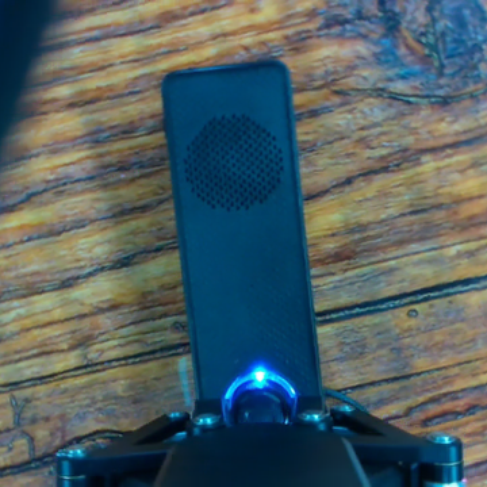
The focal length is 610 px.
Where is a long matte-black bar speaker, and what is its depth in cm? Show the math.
Position in the image: (229, 110)
Opposite edges: (224, 67), (254, 369)
Span in pixels = √((254 - 224)² + (369 - 67)²) = 303 px
Real span ≈ 13.9 cm
Distance = focal length · real span / span in pixels = 610 · 13.9 / 303 = 28.0 cm
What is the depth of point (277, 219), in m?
0.279
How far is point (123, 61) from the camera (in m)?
0.330
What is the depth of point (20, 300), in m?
0.333
